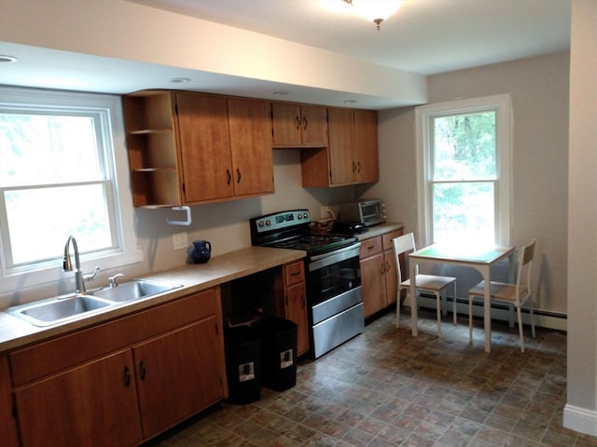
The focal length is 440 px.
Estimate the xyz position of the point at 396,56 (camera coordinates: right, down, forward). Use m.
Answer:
(0.76, -1.30, 3.45)

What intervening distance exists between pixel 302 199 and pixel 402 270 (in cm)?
131

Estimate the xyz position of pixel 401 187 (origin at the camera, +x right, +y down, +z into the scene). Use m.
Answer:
(1.08, -0.38, 4.65)

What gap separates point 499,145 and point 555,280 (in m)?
1.28

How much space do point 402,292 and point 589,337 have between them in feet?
7.74

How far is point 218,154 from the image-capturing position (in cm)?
311

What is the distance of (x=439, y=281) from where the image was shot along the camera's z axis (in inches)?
157

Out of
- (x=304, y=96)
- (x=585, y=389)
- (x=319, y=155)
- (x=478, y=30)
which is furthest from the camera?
(x=319, y=155)

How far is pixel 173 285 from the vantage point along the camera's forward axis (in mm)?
2713

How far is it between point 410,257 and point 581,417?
170 centimetres

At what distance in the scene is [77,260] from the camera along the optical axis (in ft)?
8.56

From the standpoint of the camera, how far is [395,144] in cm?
463

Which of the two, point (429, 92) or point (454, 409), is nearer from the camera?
point (454, 409)

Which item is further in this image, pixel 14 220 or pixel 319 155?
pixel 319 155

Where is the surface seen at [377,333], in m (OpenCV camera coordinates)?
(0.71, 1.00, 4.01)

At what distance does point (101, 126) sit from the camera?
9.48ft

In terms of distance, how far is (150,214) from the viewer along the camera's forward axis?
3133 mm

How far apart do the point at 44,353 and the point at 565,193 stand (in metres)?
3.90

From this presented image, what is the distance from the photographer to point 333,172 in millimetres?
4203

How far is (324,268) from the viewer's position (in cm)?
356

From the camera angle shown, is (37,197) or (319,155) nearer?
(37,197)

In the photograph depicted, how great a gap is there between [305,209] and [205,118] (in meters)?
1.57

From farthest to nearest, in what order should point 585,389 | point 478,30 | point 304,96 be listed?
point 304,96
point 478,30
point 585,389
